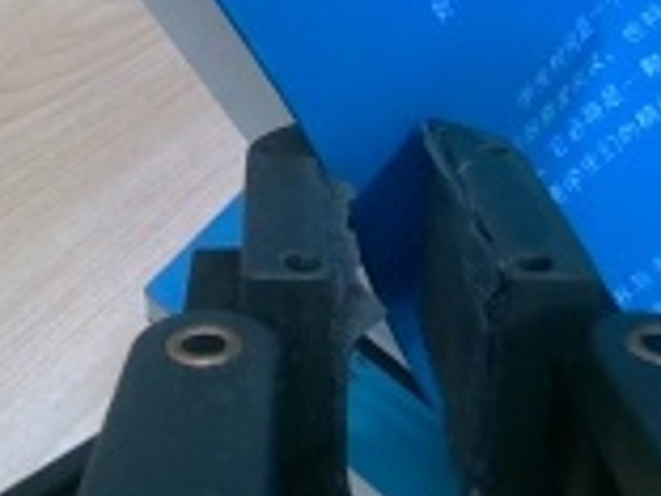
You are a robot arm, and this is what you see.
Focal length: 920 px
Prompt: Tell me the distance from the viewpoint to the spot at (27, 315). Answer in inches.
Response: 11

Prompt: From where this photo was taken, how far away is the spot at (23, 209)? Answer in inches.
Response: 12

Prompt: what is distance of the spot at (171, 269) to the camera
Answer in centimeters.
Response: 25

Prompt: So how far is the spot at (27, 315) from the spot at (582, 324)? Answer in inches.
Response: 9

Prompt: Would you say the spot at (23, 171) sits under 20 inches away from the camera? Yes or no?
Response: Yes.

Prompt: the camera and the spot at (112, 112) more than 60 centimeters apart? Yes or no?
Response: No.

